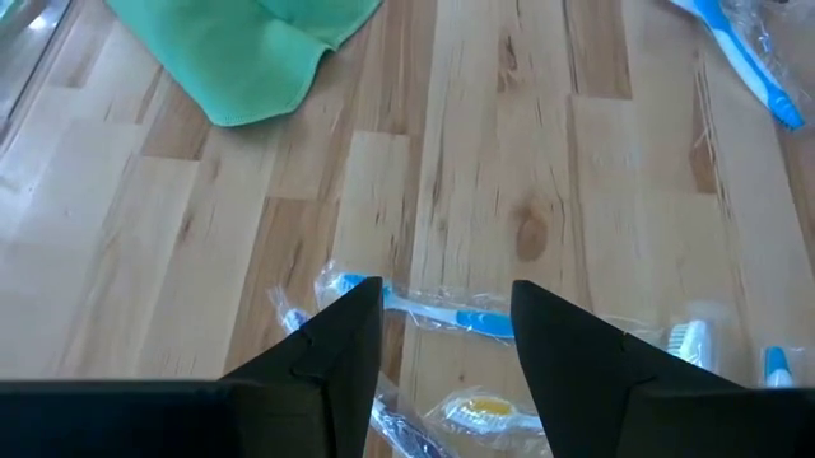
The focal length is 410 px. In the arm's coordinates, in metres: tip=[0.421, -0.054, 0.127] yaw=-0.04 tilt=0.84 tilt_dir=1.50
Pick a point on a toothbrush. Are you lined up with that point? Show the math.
Toothbrush: at (765, 78)
Spot straight below the gripper: (423, 372)
Gap right in the picture ≈ 0.223 m
Gap up in the picture ≈ 0.178 m
Picture right, in the arm's axes = (cos(yaw), sin(yaw)) = (cos(-0.04), sin(-0.04)) = (0.999, -0.040)
Picture up, in the arm's axes = (-sin(yaw), cos(yaw)) = (0.040, 0.999)
Move = gap right × picture right + gap up × picture up = 0.223 × (0.999, -0.040) + 0.178 × (0.040, 0.999) = (0.230, 0.169) m
Target = tip + move = (0.421, -0.054) + (0.230, 0.169) = (0.651, 0.115) m
Distance to move = √(0.230² + 0.169²) = 0.285 m
Lined up (within 0.02 m)? 0.285 ≥ 0.02, so no
